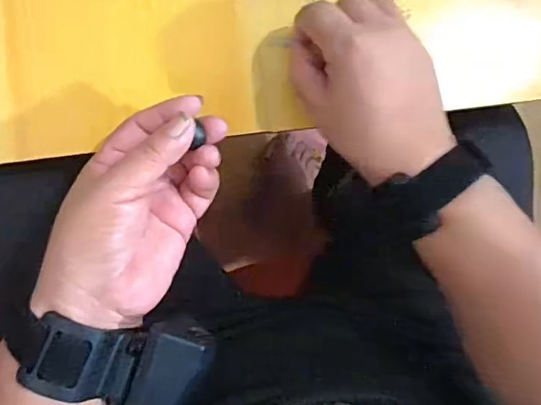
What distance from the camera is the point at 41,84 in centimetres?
31.0

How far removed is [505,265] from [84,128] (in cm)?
26.6

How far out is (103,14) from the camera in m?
0.314

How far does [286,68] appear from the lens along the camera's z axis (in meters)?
0.321

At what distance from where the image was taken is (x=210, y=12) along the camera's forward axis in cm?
32.0

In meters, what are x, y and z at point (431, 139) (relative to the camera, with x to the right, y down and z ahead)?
(0.087, -0.035, 0.262)

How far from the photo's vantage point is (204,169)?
27.2 cm

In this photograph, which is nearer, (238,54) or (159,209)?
(159,209)

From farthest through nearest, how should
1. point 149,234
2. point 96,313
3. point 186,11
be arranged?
point 186,11
point 149,234
point 96,313

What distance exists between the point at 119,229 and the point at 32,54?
150 millimetres

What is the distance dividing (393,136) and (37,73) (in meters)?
0.231

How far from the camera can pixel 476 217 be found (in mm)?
259

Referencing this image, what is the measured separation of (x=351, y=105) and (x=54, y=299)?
183 mm

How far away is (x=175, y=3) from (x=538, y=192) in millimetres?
826

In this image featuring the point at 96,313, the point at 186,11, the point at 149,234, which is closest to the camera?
the point at 96,313

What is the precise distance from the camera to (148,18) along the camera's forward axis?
0.318 m

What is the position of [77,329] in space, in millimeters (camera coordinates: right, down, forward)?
(-95, 61, 247)

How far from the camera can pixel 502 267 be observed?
262 mm

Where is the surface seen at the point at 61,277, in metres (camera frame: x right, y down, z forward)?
(-0.104, 0.036, 0.246)

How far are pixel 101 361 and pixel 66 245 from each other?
6.3 cm

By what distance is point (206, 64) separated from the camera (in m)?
0.324

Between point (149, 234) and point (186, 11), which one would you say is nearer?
point (149, 234)
